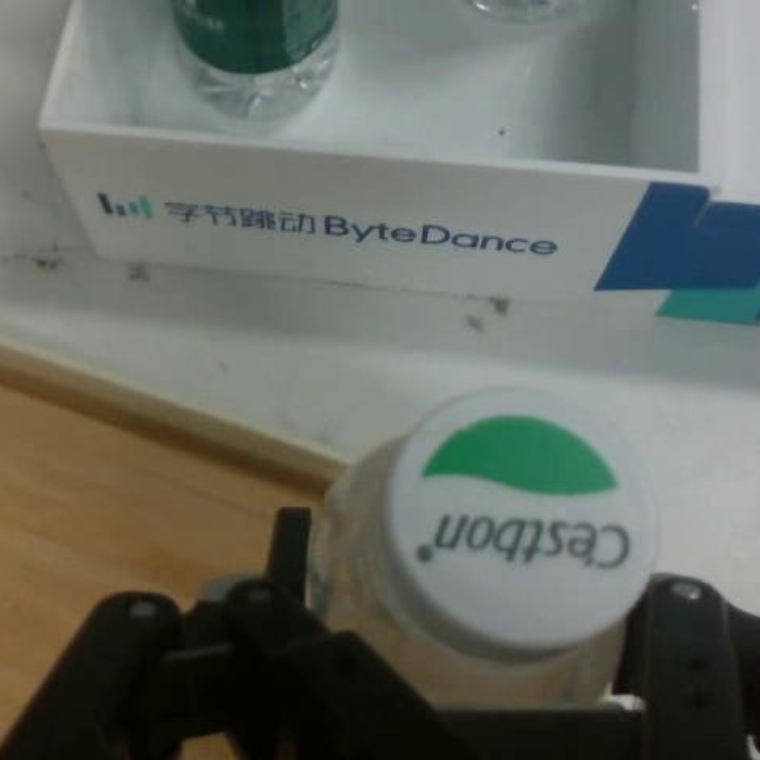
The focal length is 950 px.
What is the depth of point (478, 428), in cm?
13.5
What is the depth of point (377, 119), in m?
0.38
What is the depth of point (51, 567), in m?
0.32
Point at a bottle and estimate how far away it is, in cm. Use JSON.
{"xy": [258, 56], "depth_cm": 34.1}
